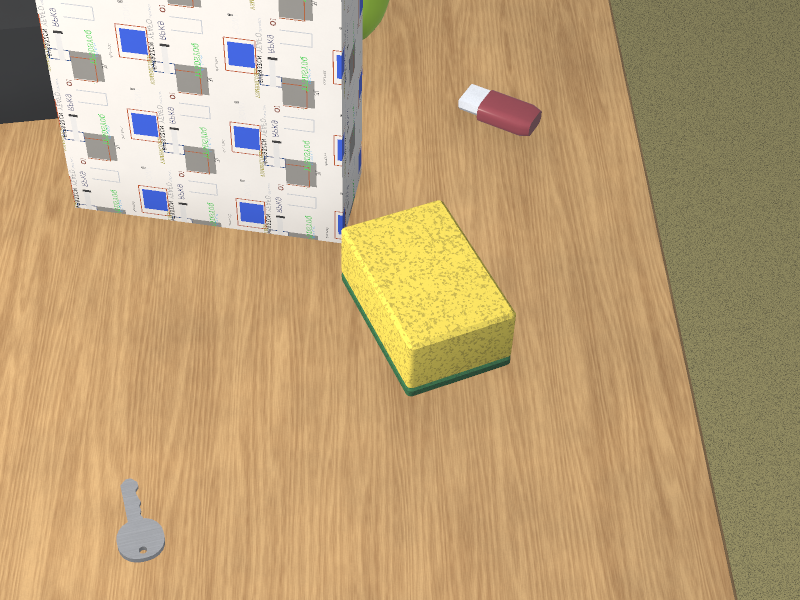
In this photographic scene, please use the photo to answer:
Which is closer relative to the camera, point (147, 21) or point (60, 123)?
point (147, 21)

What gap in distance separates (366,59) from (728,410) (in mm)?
1094

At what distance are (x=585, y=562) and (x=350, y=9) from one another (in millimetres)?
300

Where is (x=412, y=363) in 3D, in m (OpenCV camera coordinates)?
(0.006, 0.032, 0.753)

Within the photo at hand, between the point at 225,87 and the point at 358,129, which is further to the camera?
the point at 358,129

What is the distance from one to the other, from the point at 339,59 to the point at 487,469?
220 millimetres

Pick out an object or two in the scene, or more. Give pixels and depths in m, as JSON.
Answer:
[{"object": "sponge", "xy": [427, 297], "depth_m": 0.766}]

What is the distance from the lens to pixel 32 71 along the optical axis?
0.884 metres

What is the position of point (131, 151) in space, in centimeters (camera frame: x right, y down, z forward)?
(-14.9, -8.2, 82.0)

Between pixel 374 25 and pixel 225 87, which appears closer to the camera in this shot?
pixel 225 87

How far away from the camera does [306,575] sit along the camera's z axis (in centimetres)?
70.1

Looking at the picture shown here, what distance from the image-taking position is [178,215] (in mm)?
852

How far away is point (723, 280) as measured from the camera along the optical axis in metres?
2.067

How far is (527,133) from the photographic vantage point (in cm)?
90.7

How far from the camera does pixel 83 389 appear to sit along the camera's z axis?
2.533ft

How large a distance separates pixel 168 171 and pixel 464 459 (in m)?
0.236

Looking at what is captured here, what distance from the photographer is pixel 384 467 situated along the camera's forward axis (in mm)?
744

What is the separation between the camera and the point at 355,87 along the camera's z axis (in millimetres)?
812
